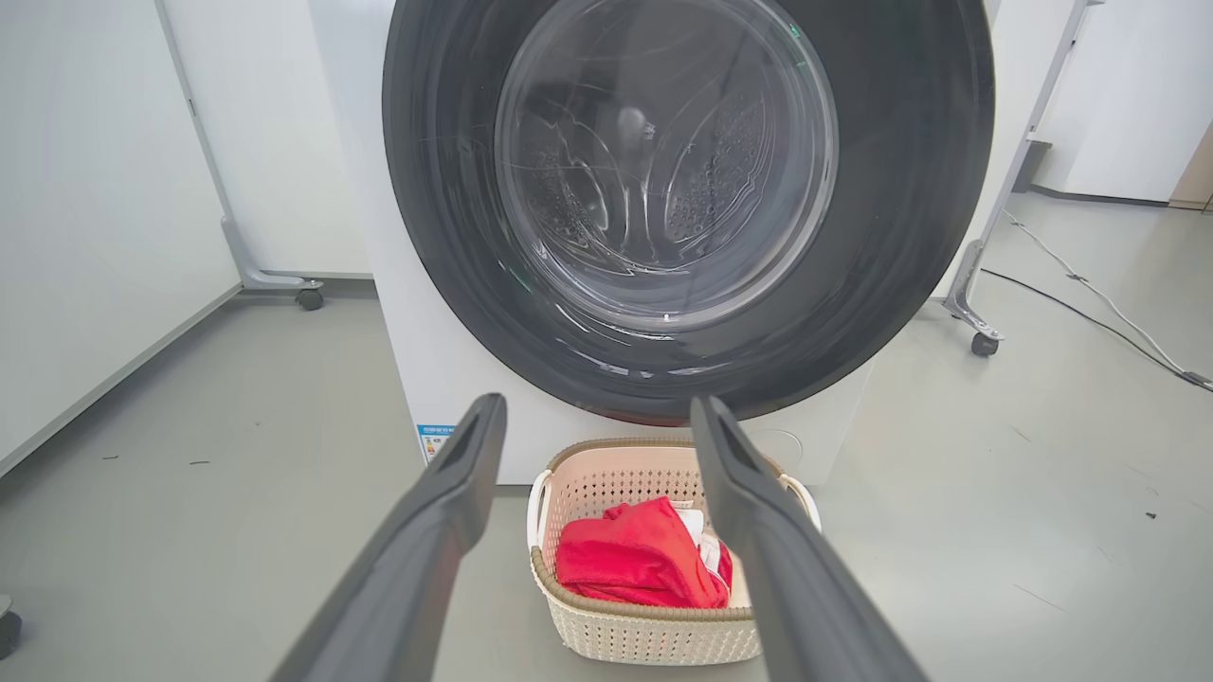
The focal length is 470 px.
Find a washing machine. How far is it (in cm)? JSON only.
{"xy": [667, 176], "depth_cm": 48.7}
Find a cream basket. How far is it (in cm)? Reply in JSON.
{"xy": [612, 472], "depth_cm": 58.6}
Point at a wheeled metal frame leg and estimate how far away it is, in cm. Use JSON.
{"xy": [987, 337], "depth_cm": 104.3}
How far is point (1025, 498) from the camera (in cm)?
69.1
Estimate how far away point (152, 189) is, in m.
0.872
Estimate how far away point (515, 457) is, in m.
0.627
